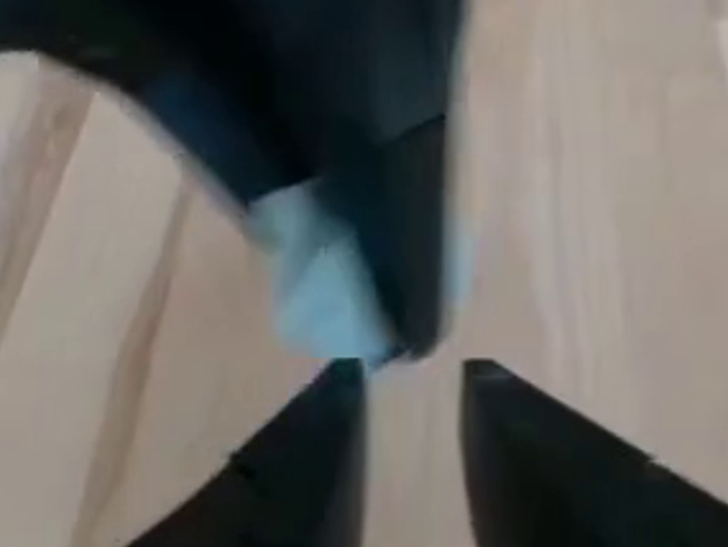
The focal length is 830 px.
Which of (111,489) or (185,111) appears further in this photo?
(111,489)

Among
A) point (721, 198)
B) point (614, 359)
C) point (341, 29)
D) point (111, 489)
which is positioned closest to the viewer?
point (341, 29)

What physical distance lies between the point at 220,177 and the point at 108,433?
0.132 m

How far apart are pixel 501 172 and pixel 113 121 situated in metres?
0.141

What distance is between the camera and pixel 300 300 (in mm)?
119

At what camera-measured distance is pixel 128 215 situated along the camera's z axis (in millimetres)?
272

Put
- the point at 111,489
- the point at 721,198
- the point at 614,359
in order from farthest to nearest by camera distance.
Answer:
the point at 721,198
the point at 614,359
the point at 111,489

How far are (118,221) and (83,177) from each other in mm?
25

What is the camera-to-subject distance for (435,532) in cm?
21.3

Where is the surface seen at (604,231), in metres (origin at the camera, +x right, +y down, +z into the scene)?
(0.076, -0.014, 0.266)

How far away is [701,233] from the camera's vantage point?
26.5 cm

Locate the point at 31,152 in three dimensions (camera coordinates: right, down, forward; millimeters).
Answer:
(-119, -43, 289)

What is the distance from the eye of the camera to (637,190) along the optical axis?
27.6 cm

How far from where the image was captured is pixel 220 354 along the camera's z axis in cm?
24.3

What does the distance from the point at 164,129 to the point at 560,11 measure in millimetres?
247

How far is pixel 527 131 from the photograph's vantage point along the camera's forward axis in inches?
11.48

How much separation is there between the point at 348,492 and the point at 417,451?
0.154m

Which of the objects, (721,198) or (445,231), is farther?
(721,198)

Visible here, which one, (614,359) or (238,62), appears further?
(614,359)

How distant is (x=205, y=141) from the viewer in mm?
119

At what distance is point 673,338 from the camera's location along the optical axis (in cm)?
24.4

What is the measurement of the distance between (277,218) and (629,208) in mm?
181

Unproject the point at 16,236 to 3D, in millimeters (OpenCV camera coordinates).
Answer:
(-115, -12, 268)
